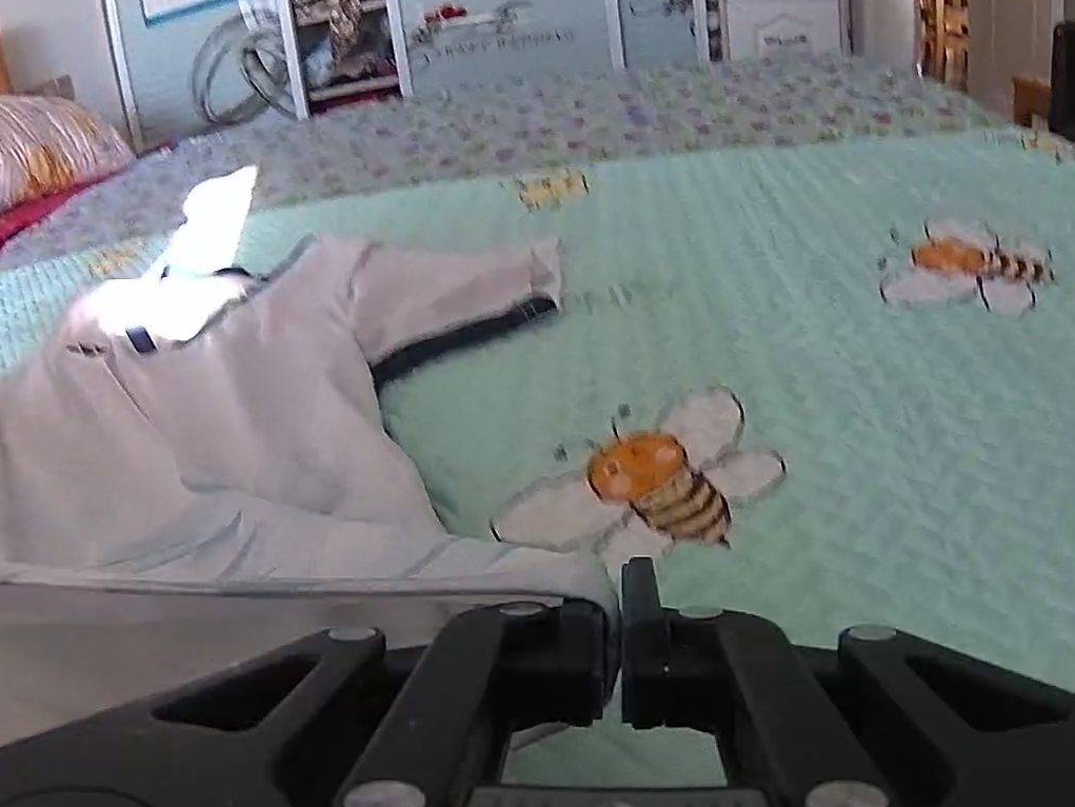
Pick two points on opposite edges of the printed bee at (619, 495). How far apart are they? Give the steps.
Physical span ≈ 13.8 cm
Endpoints: (495, 534), (770, 450)
Span in the image = √((770 − 495)² + (534 − 450)²) = 288 px
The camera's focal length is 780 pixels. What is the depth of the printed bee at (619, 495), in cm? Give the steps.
Distance from the camera = focal length × physical span / span in the image = 780 × 13.8 / 288 = 37.4 cm
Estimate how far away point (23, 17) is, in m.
1.671
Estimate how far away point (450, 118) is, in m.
1.267
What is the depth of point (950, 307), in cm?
48.6
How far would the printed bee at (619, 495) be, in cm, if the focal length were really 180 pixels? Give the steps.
Distance from the camera = focal length × physical span / span in the image = 180 × 13.8 / 288 = 8.6 cm
